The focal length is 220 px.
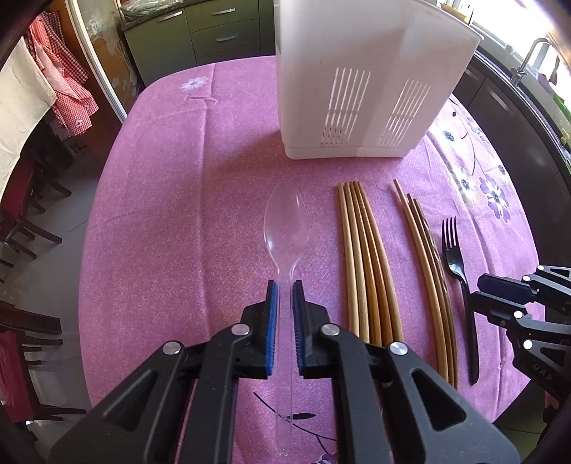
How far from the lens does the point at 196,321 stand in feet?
0.461

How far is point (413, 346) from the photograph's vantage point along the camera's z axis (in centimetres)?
13.3

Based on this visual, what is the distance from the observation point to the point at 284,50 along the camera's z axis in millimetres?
93

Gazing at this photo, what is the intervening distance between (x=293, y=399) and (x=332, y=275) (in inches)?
3.78

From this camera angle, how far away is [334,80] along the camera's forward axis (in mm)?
111

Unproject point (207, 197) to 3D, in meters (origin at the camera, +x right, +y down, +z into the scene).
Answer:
(-0.065, -0.031, 0.177)

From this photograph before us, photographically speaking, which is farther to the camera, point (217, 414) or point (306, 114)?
point (306, 114)

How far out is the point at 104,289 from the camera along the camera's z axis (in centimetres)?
14.4

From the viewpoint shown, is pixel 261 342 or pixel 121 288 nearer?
pixel 261 342

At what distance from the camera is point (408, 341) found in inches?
5.30

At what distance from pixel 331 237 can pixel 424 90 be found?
139 mm

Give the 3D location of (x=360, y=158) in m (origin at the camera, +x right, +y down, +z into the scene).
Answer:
(0.075, -0.073, 0.195)

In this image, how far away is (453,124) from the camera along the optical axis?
0.770 ft

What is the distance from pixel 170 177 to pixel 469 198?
0.324 meters

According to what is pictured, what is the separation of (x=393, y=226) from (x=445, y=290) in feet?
0.241

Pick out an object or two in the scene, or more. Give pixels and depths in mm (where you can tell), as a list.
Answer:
- pink floral tablecloth (161, 214): 172 mm
- clear plastic spoon (286, 228)
- white slotted utensil holder (357, 89): 118 mm

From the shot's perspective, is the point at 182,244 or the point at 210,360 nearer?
the point at 210,360

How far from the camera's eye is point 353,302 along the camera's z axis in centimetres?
14.4
